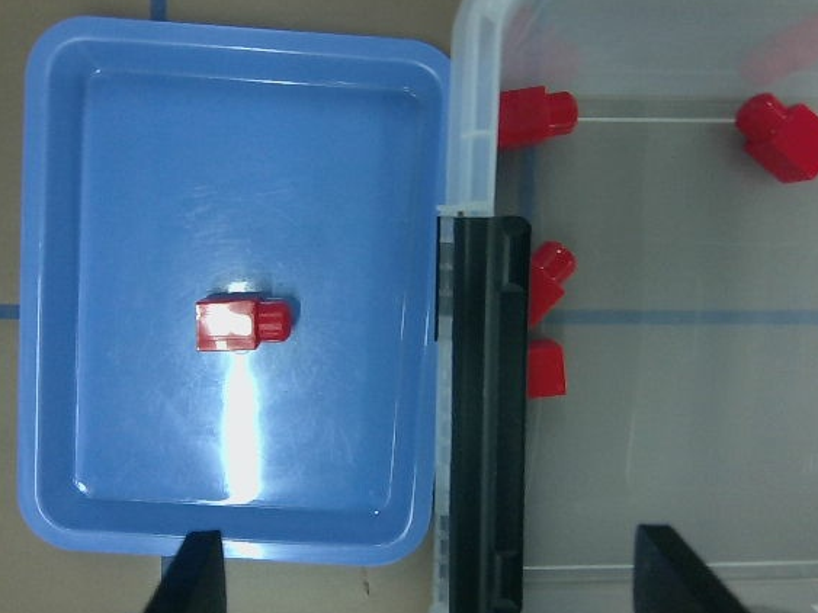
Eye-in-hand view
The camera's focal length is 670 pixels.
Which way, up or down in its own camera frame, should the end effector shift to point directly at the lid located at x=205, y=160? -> Up
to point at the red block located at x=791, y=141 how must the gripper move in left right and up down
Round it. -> 0.24 metres right; 0.12 metres up
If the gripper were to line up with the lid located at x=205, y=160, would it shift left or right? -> Left
